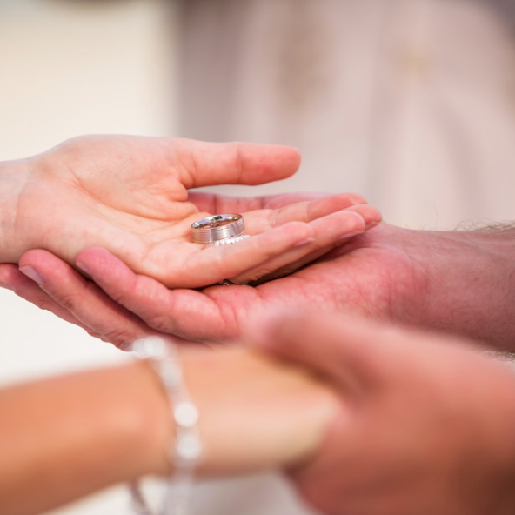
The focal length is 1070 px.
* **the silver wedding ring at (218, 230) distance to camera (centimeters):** 42.1
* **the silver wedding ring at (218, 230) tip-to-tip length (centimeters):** 2.2
